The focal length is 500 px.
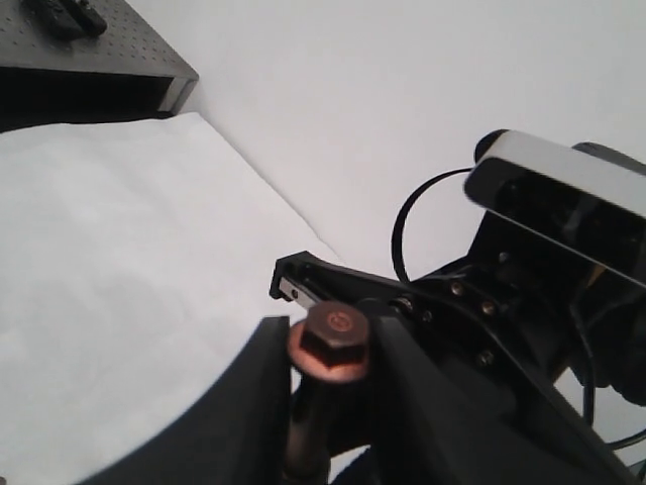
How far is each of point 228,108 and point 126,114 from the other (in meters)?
0.171

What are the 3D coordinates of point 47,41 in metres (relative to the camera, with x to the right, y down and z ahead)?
(-0.345, -0.224, 0.629)

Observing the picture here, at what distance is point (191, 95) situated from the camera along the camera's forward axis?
879 millimetres

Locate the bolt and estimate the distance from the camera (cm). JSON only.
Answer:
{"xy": [330, 338], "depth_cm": 9.9}

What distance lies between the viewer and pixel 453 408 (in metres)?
0.077

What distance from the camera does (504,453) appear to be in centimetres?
6.5

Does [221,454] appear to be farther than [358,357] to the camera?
No

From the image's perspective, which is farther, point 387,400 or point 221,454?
point 387,400

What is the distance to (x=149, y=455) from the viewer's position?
65 millimetres

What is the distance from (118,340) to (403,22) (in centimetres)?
54.4

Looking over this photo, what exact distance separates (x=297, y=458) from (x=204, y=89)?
0.831 metres

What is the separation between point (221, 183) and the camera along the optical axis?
76.6cm

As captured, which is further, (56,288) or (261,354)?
(56,288)

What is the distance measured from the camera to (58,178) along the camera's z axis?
556mm

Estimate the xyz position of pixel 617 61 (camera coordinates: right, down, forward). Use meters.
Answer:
(0.358, -0.195, 0.614)

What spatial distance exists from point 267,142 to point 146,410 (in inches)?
20.04

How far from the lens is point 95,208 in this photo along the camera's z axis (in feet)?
1.838

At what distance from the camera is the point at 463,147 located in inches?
28.06
